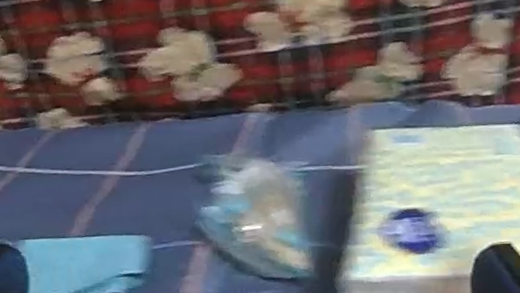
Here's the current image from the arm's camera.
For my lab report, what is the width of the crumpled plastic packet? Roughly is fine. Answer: 6 cm.
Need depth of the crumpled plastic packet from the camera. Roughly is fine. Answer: 27 cm.
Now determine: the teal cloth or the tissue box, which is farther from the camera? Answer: The teal cloth.
